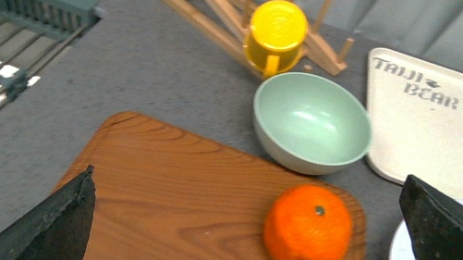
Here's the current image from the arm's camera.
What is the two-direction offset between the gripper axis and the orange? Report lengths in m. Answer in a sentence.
In the wrist camera view, aligning the jaws with the orange takes a move of 0.068 m to the right and 0.153 m down.
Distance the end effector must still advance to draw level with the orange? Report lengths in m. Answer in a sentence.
To be level with the orange, the gripper must still advance 0.133 m.
